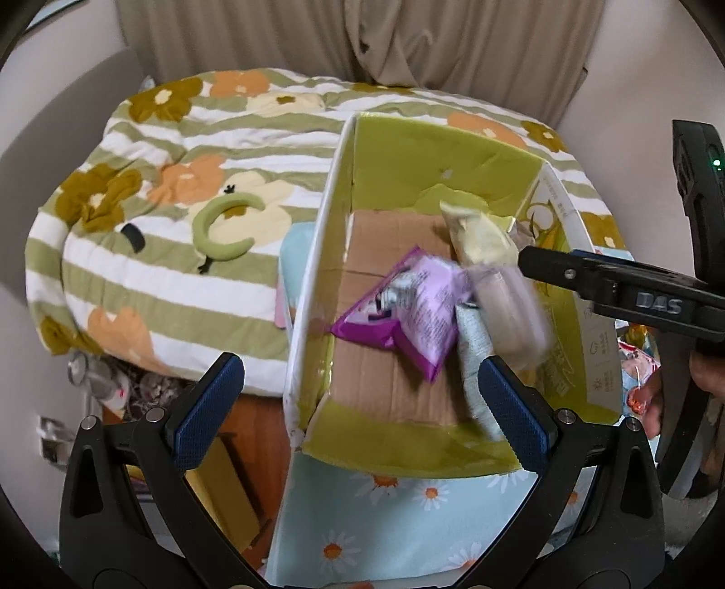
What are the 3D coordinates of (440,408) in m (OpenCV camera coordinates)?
(0.075, 0.126, 0.238)

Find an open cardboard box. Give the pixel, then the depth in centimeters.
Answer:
(313,281), 16.1 centimeters

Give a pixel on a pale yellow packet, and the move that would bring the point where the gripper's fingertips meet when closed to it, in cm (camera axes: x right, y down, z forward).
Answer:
[476,236], offset (12.1, -7.7, 14.6)

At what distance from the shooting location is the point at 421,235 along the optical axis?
0.340m

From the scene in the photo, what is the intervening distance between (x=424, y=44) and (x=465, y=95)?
351 millimetres

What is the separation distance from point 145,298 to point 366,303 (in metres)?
0.520

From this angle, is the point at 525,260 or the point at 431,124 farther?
the point at 431,124

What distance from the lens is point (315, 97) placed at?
83.9 centimetres

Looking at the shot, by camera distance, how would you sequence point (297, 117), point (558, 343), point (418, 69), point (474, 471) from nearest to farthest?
1. point (474, 471)
2. point (558, 343)
3. point (297, 117)
4. point (418, 69)

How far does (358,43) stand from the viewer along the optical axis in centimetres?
79.5

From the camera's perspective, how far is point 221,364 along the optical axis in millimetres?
91

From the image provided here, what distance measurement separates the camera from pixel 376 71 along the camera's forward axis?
0.894 meters

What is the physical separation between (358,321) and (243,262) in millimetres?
377

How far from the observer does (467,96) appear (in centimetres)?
108.8

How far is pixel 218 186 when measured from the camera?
2.066 ft

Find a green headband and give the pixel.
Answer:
(202, 227)

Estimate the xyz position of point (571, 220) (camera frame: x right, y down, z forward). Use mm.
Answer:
(229, -61, 240)

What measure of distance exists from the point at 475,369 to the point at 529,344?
0.049 m

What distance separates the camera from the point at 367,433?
0.572ft

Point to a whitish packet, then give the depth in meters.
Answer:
(471, 363), 0.202 meters

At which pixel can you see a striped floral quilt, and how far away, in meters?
(181, 181), 0.628 meters

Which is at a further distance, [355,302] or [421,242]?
[421,242]

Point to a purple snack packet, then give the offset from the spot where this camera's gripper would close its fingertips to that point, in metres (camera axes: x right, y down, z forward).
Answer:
(422, 308), offset (0.045, -0.011, 0.077)
